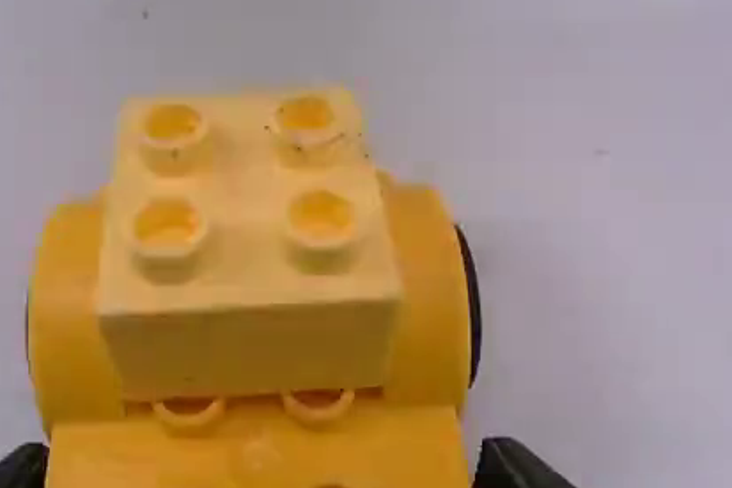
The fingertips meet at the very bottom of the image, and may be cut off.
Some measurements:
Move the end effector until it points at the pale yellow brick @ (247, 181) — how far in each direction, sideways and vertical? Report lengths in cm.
0.4 centimetres left, 4.1 centimetres up
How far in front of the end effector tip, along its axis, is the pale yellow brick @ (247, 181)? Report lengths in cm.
0.8 centimetres
